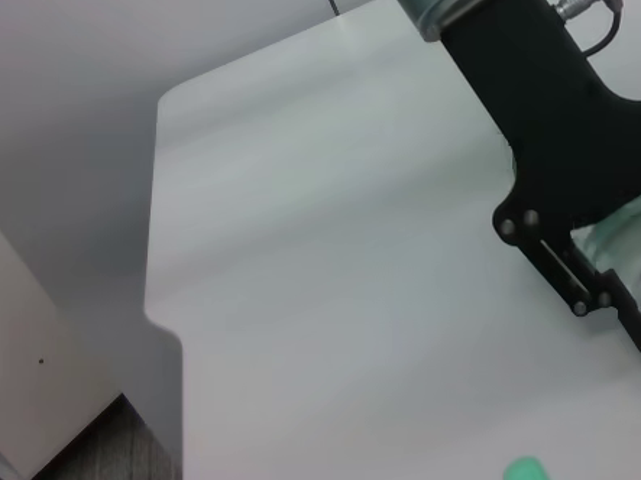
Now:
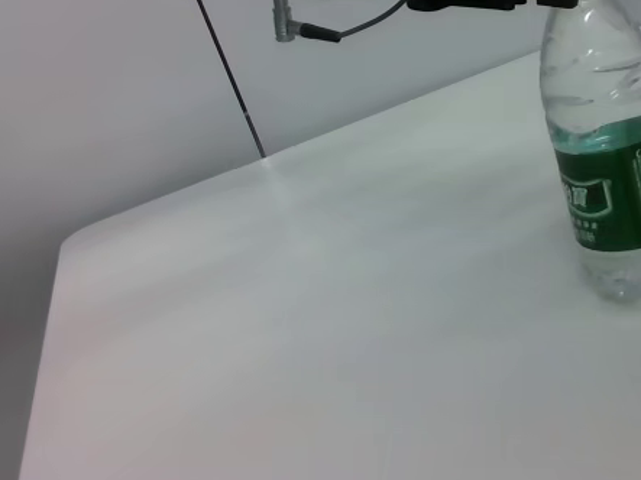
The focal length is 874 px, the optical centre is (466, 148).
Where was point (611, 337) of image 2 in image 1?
out of view
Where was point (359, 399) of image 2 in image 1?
[439, 234]
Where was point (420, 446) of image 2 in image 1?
[494, 272]
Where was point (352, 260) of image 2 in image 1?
[426, 112]
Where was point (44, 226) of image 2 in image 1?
[141, 83]
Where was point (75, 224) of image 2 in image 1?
[169, 81]
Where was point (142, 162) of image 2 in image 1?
[225, 21]
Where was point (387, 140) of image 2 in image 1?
out of view
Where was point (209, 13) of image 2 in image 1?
out of view
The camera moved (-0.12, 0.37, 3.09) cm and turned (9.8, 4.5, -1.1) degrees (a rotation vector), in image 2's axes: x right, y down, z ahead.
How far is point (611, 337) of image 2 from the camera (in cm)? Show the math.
Same point in image 1: out of view, so can't triangulate
Depth by eye ≈ 42.3 cm
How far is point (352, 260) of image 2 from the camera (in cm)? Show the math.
Same point in image 1: (426, 112)
Lens distortion: small
With the camera's turn undone = (426, 112) rotated by (-9.8, -4.5, 1.1) degrees = (355, 261)
Shift in x = 355 − 352 = 3 px, too small to triangulate
Depth by eye ≈ 57.9 cm
